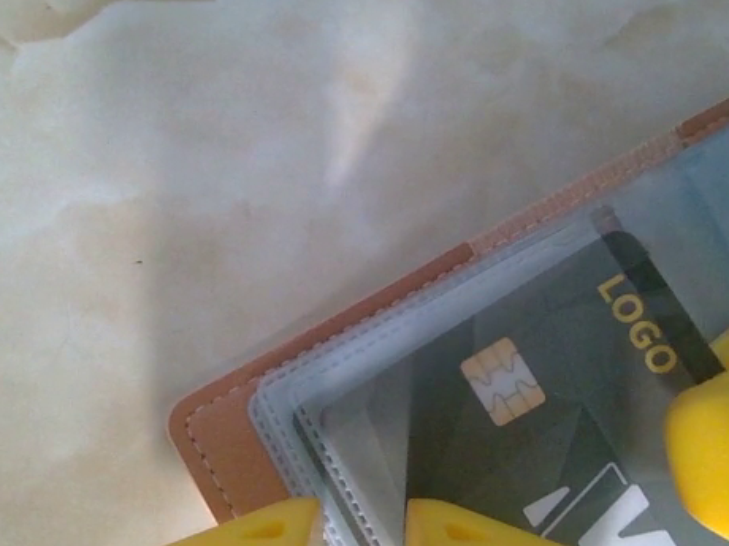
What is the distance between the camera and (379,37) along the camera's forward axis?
12.0 centimetres

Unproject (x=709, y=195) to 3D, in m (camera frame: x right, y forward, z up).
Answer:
(0.069, 0.126, 0.016)

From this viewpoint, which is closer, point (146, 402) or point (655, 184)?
point (146, 402)

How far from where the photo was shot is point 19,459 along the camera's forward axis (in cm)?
9.1

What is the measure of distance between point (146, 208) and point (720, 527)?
9.3 cm

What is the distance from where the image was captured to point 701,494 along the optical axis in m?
0.072

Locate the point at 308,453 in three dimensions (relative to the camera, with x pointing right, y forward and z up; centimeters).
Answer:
(-0.9, 9.6, -2.8)

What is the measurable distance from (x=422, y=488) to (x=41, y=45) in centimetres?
9.5

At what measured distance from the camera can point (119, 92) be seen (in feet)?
0.345

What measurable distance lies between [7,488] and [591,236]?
0.108m

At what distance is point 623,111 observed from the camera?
13.1cm

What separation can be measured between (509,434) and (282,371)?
0.133ft

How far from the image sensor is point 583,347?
11.3 cm

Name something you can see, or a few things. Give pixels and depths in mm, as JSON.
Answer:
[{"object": "dark card", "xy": [530, 379], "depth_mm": 110}, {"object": "bench", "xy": [102, 157], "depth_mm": 102}, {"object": "card holder", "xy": [225, 458], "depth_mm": 95}]

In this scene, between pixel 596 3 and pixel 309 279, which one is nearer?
pixel 309 279

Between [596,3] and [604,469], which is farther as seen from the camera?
[596,3]

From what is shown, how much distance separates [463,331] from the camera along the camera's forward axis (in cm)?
10.9

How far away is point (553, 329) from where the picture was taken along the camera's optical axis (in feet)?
0.370
